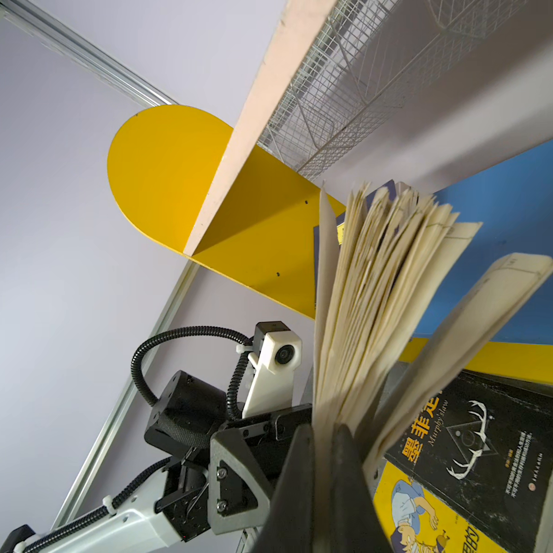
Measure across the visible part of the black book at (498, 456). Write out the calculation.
Physical span ≈ 15.6 cm
Edges: (457, 512), (545, 395)
Span in the image = √((545 - 457)² + (512 - 395)²) = 146 px
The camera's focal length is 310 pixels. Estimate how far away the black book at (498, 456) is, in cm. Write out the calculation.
Depth = focal length × physical span / span in the image = 310 × 15.6 / 146 = 33.1 cm
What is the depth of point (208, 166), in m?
0.451
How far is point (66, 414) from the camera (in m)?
0.625
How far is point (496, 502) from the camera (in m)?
0.323
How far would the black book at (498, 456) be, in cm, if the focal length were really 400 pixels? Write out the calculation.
Depth = focal length × physical span / span in the image = 400 × 15.6 / 146 = 42.7 cm
